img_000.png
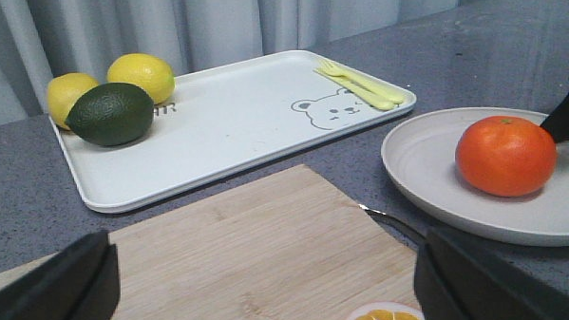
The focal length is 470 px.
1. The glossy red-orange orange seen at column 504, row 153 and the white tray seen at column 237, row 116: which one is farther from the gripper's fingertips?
the white tray
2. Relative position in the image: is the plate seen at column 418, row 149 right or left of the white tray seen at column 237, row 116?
right
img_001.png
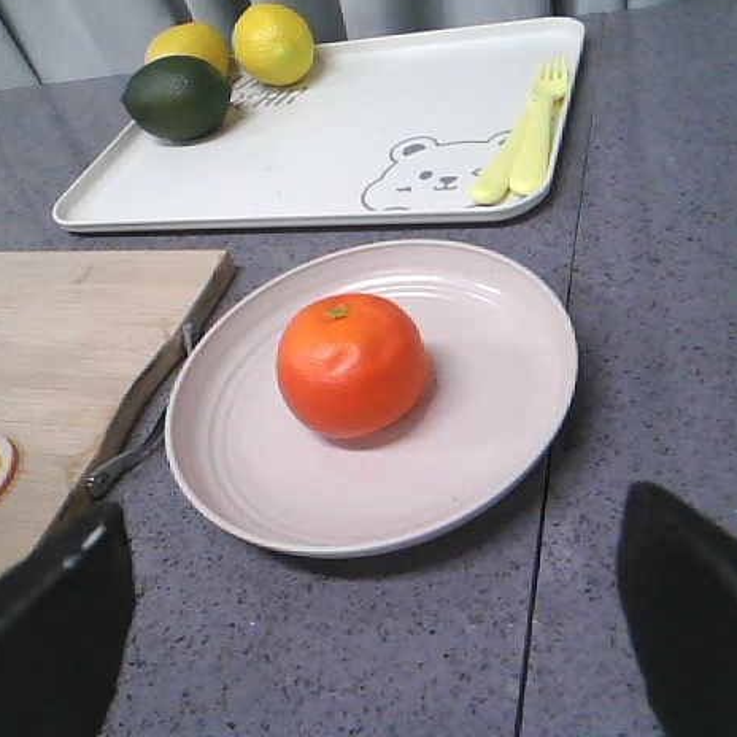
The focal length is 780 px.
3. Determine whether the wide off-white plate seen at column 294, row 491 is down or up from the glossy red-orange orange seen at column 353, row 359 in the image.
down
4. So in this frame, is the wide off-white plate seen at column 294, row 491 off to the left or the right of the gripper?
left
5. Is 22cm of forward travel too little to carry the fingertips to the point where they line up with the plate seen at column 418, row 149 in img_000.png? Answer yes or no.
yes
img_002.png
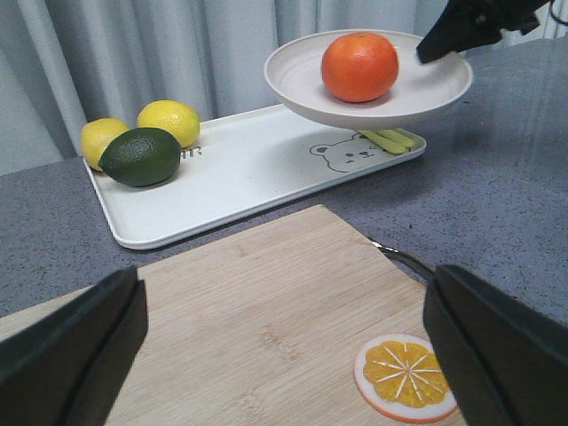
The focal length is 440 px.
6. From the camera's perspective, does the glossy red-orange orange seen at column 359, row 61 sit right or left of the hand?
right
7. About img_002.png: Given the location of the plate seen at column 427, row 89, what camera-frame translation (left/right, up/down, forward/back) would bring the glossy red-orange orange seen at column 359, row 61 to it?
7.6cm to the right, 1.2cm down, 5.2cm forward
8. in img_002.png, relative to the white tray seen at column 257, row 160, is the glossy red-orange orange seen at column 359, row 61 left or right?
right
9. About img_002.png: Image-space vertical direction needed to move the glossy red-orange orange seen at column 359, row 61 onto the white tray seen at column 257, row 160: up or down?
down
